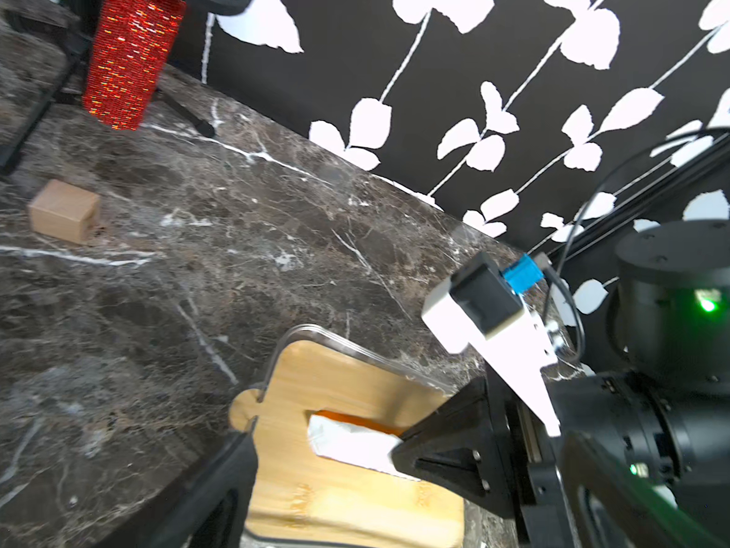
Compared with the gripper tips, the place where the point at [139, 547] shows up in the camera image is lower.
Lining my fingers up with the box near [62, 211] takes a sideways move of 25.9 centimeters to the left.
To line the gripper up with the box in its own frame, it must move 1.9 centimeters up.
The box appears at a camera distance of 23.4 centimeters.
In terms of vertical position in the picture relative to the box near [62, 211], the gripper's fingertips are further down.
